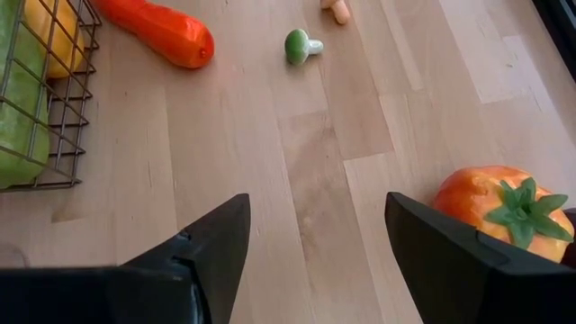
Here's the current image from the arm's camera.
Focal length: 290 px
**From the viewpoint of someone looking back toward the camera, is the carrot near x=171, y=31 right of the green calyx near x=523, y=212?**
yes

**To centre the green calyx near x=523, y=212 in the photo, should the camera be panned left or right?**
right

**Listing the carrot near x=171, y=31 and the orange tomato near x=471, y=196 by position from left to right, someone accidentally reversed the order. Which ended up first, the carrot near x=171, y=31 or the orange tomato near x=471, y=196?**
the orange tomato

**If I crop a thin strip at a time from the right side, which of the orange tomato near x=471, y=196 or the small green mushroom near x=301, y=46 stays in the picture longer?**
the small green mushroom

